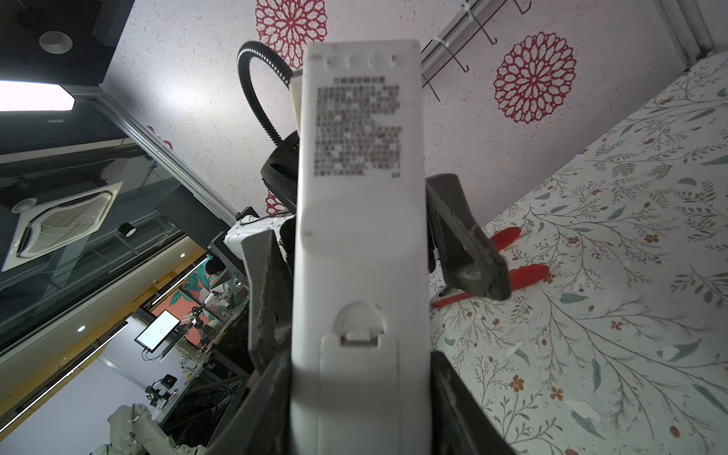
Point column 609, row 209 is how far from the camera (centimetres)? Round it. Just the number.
41
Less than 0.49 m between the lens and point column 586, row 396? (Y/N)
Y.
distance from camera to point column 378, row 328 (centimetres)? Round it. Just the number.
8
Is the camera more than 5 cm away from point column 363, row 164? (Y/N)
Y.
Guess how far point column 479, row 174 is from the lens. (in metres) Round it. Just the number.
0.66
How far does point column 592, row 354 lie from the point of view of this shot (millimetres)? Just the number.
297
